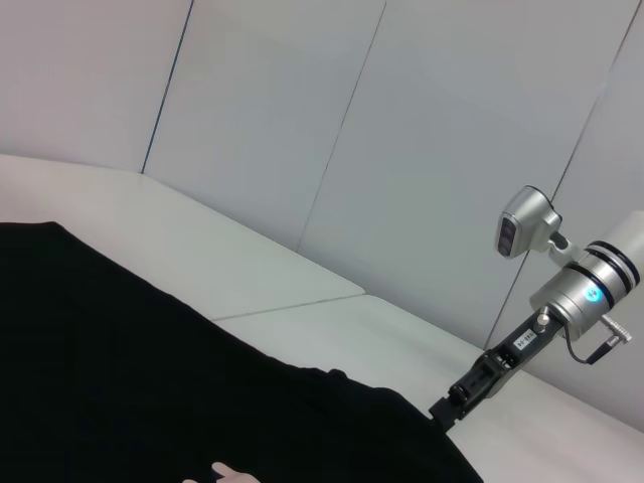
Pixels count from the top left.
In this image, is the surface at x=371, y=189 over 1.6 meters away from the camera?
Nope
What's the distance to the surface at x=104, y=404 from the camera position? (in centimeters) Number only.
44.7
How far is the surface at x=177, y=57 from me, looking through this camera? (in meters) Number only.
1.185
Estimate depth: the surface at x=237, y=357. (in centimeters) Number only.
59.6
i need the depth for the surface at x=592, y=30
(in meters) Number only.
0.872
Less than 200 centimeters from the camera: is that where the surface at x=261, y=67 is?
Yep
